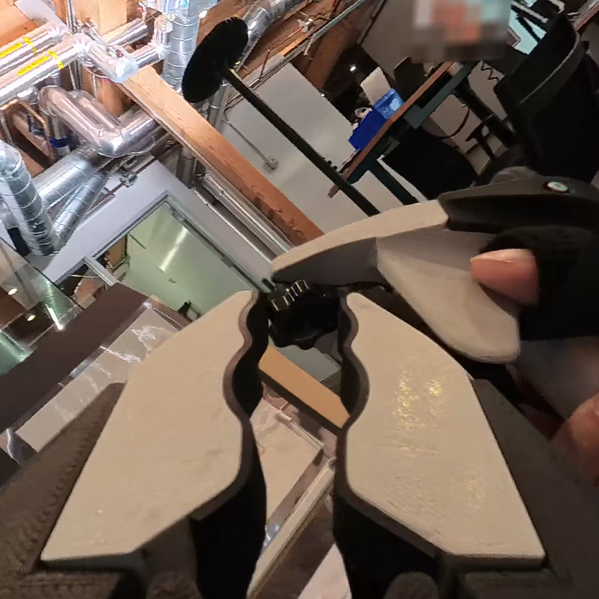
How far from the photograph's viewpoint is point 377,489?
70 millimetres

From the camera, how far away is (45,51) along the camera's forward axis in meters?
2.812

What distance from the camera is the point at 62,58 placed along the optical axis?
284.0 centimetres

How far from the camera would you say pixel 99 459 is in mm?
75

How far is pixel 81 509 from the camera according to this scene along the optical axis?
6.7 cm

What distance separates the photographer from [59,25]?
302.1cm

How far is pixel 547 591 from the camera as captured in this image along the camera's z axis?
0.057m
